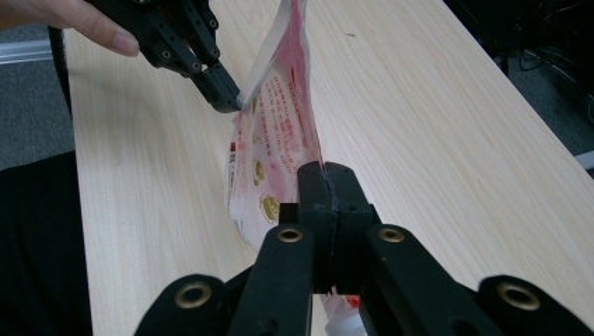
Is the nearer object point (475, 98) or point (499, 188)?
point (499, 188)

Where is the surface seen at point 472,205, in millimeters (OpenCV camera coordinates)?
(209, 45, 360)

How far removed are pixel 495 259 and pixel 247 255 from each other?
269 mm

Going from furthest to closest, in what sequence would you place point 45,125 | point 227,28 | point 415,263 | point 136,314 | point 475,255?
point 45,125 > point 227,28 > point 475,255 > point 136,314 > point 415,263

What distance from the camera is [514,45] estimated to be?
54.37 inches

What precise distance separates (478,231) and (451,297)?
1.133ft

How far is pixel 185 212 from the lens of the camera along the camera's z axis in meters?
0.302

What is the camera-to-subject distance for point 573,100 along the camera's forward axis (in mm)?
1414

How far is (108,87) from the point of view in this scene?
0.353 metres

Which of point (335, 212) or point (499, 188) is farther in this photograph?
point (499, 188)

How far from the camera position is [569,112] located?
1.372m

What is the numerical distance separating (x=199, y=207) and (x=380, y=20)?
0.406 meters

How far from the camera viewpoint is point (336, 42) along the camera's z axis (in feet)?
1.469

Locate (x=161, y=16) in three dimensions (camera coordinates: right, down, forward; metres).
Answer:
(-0.095, -0.107, 0.213)

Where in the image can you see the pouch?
(276, 132)

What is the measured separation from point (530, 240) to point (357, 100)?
0.263 metres

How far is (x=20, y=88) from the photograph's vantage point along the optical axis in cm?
100.1

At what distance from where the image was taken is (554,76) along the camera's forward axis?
1.471 meters
